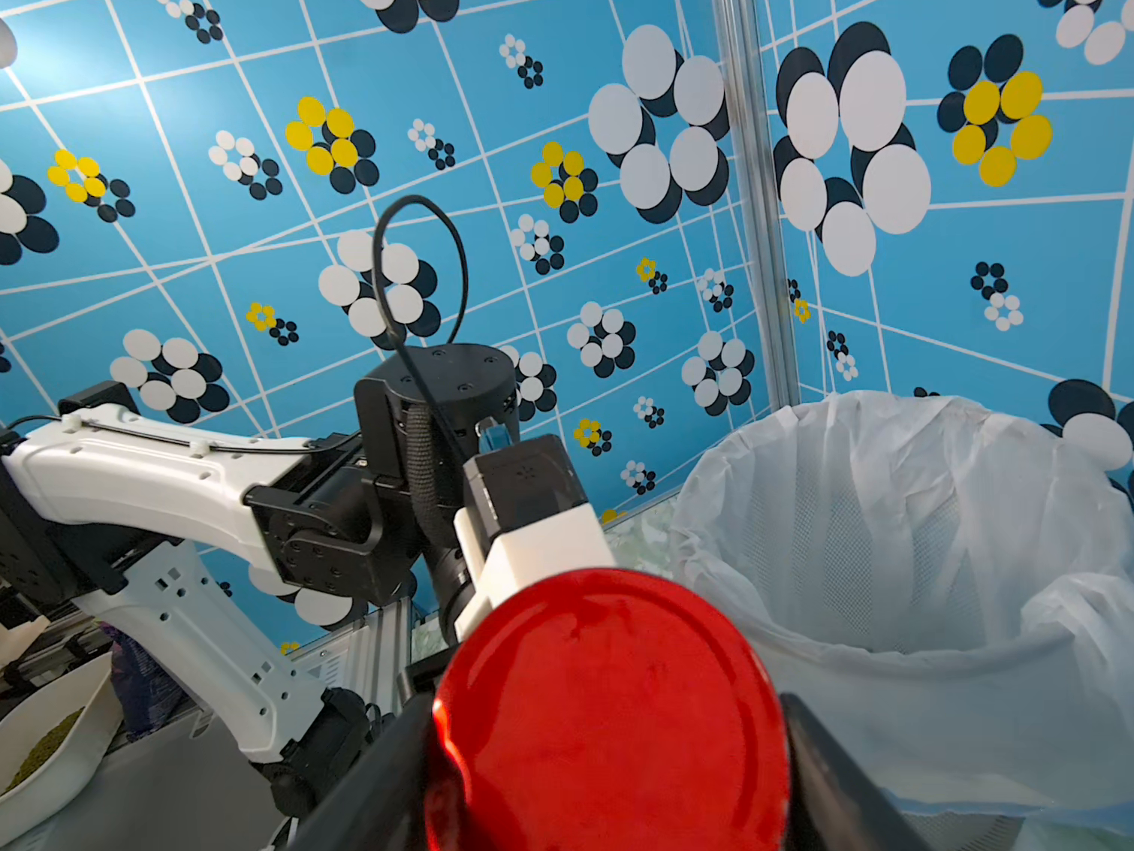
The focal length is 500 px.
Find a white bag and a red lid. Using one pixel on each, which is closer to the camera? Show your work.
White bag: at (909, 542), depth ≈ 41.1 cm
Red lid: at (609, 758), depth ≈ 7.9 cm
Depths: 7.9 < 41.1
Closer: red lid
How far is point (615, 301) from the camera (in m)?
0.745
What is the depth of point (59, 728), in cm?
76.9
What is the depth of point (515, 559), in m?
0.130
